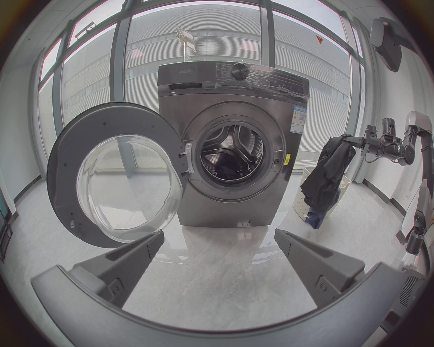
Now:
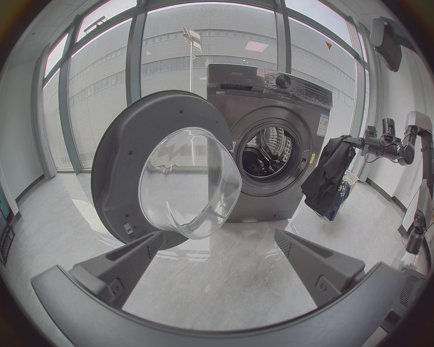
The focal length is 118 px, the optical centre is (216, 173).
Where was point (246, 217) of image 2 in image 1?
[217, 222]
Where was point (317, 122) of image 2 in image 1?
[289, 116]
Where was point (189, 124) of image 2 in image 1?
[117, 133]
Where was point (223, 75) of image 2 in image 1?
[172, 75]
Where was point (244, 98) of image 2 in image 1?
[195, 96]
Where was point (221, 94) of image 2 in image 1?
[172, 95]
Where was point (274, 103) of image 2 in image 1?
[231, 98]
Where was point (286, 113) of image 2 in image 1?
[247, 108]
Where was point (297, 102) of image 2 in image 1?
[261, 94]
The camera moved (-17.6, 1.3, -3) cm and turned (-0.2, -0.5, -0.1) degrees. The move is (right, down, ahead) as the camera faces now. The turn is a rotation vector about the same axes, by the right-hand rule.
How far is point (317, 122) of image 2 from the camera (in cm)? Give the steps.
Match in image 1: (289, 116)
Lens distortion: too large to triangulate
Depth ≈ 41.8 cm
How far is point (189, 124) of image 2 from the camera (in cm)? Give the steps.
Match in image 1: (117, 133)
Lens distortion: too large to triangulate
Depth ≈ 25.2 cm
